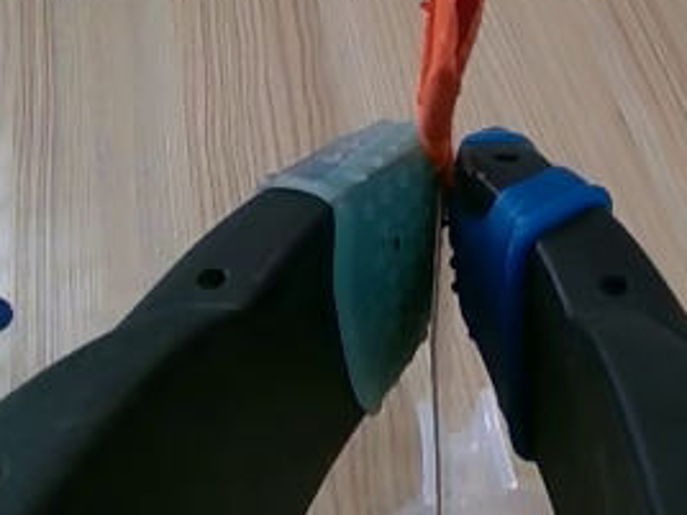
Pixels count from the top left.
The point at (88, 129) is at a depth of 54.8 centimeters.
Looking at the point at (98, 311) and the point at (224, 37), the one further back is the point at (224, 37).
Relative to the camera, the point at (298, 114) sits at a depth of 53.3 centimeters.
Along the camera's viewing axis, the point at (21, 270) is 50.6 centimeters out.
The camera is separated from the point at (193, 237) by 50.3 centimeters.
The distance from the camera to the point at (47, 298) comes out to 49.7 centimeters.
